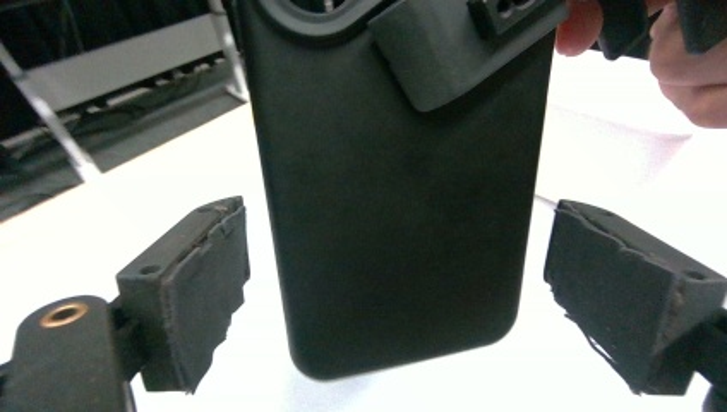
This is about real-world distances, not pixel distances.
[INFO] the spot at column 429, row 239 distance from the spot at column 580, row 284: 0.038 m
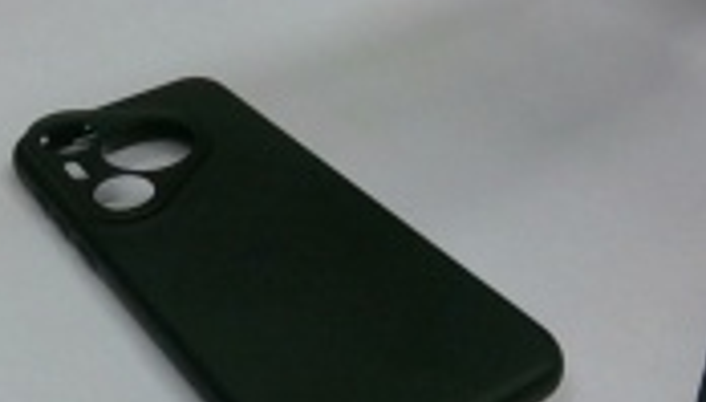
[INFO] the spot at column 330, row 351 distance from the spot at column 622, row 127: 0.150 m
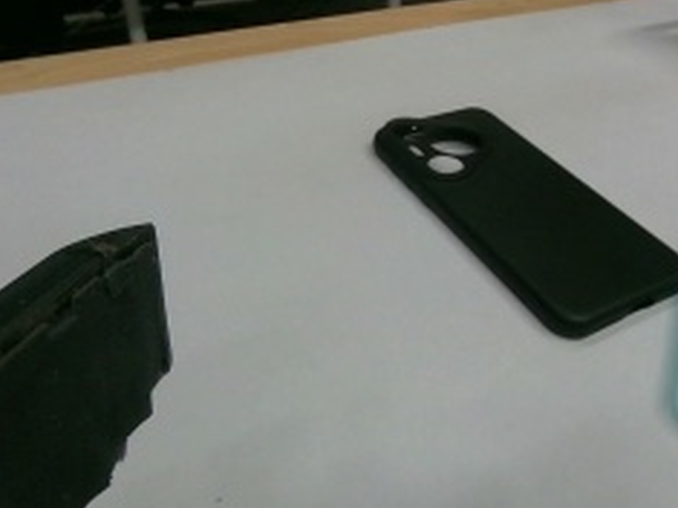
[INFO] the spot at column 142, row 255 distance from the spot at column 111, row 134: 0.291 m
